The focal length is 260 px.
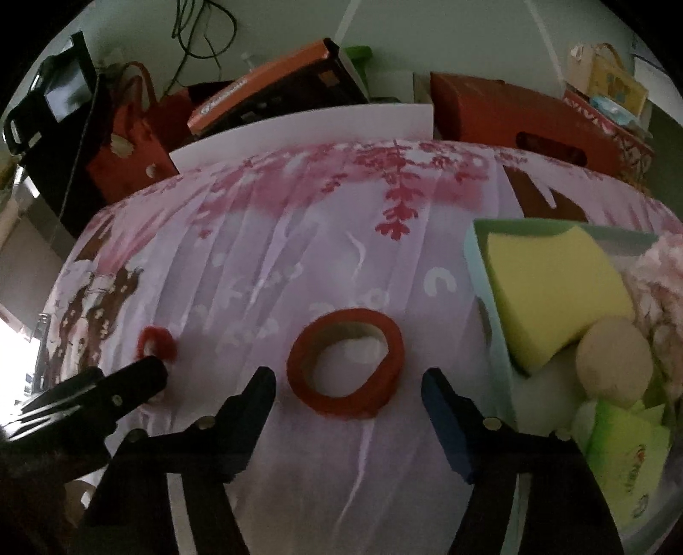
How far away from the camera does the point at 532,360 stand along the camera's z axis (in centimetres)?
9.5

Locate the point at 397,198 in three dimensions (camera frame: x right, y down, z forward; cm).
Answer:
(4.0, -8.1, 19.4)

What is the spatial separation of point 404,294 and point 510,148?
0.256m

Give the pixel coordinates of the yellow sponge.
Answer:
[555,299]

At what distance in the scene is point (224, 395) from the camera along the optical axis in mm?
129

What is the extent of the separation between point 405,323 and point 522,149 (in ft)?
1.143

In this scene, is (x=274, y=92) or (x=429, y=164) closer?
(x=429, y=164)

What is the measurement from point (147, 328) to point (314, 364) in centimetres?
11.0

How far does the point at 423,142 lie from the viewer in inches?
9.73

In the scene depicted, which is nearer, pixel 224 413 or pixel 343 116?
pixel 224 413

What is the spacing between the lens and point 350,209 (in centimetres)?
19.4

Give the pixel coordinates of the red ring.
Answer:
(346, 363)

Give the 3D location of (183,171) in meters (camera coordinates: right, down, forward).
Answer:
(-0.270, -0.216, 0.338)

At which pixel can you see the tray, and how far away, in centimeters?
(480, 273), 12.2 centimeters

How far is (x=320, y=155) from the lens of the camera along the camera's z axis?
25.4 centimetres

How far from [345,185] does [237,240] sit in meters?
0.102

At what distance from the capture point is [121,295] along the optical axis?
0.189m

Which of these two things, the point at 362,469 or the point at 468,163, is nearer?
the point at 362,469

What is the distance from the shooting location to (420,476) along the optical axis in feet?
0.313

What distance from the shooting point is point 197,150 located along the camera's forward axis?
0.306 metres
